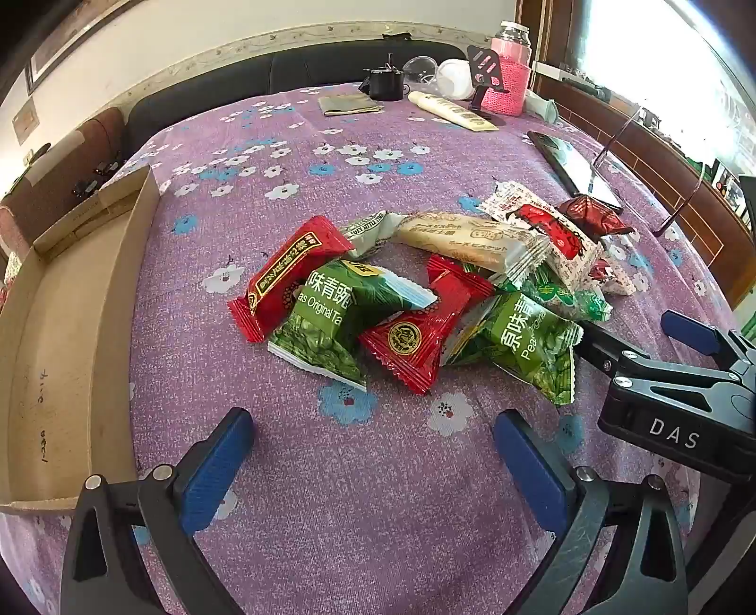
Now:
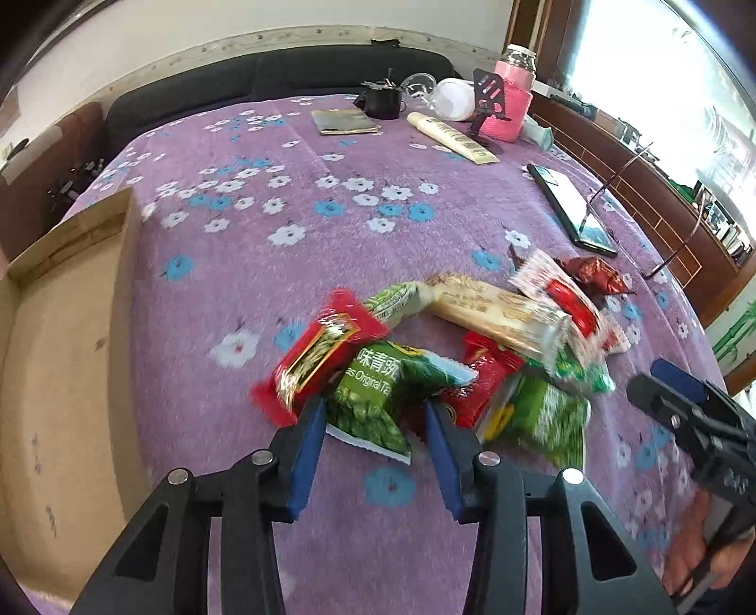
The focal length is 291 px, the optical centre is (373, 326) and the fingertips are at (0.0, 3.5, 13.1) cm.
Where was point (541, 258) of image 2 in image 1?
[514, 187]
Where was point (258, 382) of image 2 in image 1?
[236, 302]
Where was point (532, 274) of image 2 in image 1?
[502, 200]
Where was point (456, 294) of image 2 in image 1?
[428, 225]
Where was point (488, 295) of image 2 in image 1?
[460, 222]
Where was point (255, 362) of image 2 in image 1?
[237, 288]
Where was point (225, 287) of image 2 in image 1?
[222, 235]
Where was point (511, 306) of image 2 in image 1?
[479, 228]
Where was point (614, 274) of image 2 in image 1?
[607, 211]
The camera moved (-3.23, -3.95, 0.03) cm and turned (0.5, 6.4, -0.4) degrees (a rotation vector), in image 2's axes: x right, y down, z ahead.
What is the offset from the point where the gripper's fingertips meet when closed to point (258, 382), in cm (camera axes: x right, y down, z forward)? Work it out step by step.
Match in image 1: (236, 302)
Lens distortion: small
With the camera's turn undone = (236, 302) rotated by (-0.5, -6.4, 0.4) degrees = (194, 302)
Disparity in y = 302 - 382 = -80 px
Pixels from centre = 302 - 326 = -24 px
Depth = (focal length × move down - pixels from centre × move ahead) / disparity = (291 × (-3.95) - (-24) × 0.03) / (-80) = (-1149.45 - (-0.72)) / (-80) = -1148.73 / (-80) = 14.4 cm
Right of the camera ≈ -6.1 cm
Down from the camera ≈ 3.0 cm
Offset = (right, down, depth) - fingertips = (-6.1, 3.0, 14.4) - (0.0, 3.5, 13.1) = (-6.1, -0.5, 1.3) cm
Between the fingers? no
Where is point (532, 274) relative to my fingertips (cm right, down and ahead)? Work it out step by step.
Match in image 1: (502, 200)
Lens distortion: too large to triangulate
Depth ≈ 15.2 cm
Right of the camera ≈ 9.4 cm
Down from the camera ≈ -3.1 cm
Offset = (right, down, depth) - fingertips = (9.4, -3.1, 15.2) - (0.0, 3.5, 13.1) = (9.4, -6.6, 2.1) cm
Between the fingers? no
